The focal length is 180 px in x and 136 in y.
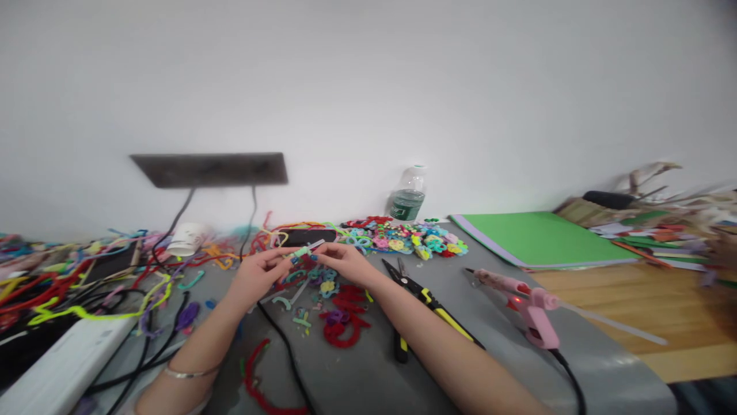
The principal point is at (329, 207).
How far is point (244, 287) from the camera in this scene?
242mm

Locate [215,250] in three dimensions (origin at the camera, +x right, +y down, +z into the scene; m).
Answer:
(-0.245, 0.121, 0.385)

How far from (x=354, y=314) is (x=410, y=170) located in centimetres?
36.5

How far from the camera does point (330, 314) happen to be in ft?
0.886

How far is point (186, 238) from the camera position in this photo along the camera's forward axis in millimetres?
390

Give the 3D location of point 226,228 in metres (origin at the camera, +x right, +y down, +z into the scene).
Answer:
(-0.257, 0.066, 0.449)

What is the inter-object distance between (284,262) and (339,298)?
13.0 cm

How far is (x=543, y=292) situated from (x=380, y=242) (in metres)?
0.236

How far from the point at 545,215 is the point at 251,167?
86.6 centimetres

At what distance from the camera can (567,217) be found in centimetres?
52.8

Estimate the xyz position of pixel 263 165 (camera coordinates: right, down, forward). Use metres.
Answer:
(-0.125, -0.108, 0.338)

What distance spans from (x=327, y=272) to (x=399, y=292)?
13.8 centimetres

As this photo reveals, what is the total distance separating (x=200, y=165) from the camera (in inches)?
12.30

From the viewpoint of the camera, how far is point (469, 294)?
0.318m

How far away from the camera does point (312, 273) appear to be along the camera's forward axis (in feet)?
1.099

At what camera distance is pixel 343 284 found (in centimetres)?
32.3

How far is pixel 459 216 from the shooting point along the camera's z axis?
1.679ft
